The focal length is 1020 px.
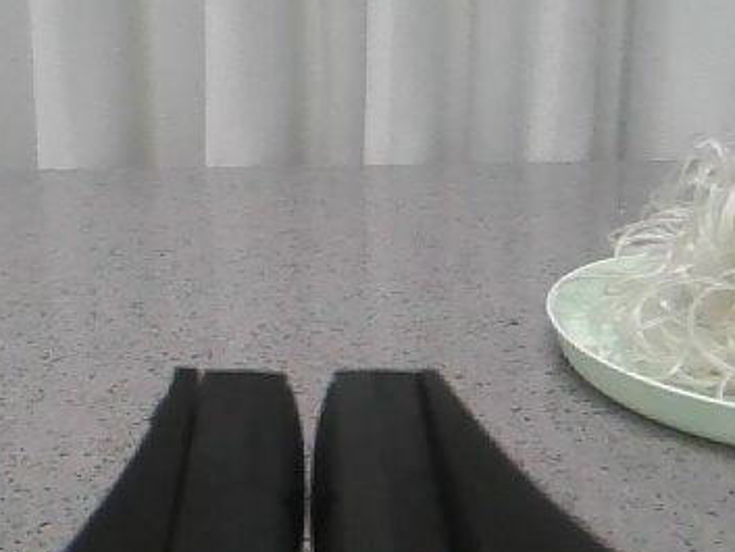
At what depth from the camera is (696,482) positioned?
0.351 m

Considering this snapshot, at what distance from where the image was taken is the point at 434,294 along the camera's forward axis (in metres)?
0.520

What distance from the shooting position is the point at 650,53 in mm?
815

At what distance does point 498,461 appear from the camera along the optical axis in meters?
0.095

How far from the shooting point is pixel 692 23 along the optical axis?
2.596 feet

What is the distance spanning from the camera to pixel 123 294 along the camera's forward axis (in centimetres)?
52.1

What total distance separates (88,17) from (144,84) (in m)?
0.068

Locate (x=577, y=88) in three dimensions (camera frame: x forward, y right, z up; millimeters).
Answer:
(801, 164, 147)

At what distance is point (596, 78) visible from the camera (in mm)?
811

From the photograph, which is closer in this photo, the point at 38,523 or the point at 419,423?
the point at 419,423

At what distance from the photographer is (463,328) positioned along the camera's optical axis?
0.478 m

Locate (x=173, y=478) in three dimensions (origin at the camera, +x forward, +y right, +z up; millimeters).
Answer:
(93, -17, -18)

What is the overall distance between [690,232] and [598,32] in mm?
434

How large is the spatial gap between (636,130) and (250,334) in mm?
478

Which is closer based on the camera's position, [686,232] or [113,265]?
[686,232]

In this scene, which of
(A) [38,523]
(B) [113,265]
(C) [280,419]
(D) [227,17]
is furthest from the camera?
(D) [227,17]

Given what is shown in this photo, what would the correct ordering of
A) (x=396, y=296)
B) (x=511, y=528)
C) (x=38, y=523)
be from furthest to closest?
(x=396, y=296), (x=38, y=523), (x=511, y=528)

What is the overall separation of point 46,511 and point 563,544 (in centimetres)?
28.0

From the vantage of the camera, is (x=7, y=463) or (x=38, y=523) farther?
(x=7, y=463)

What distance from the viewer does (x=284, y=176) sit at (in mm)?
774

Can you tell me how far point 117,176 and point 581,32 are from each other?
37.5 centimetres

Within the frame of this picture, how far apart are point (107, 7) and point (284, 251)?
0.996ft

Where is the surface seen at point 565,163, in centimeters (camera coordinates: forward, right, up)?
(81.1, 15.6, 8.9)
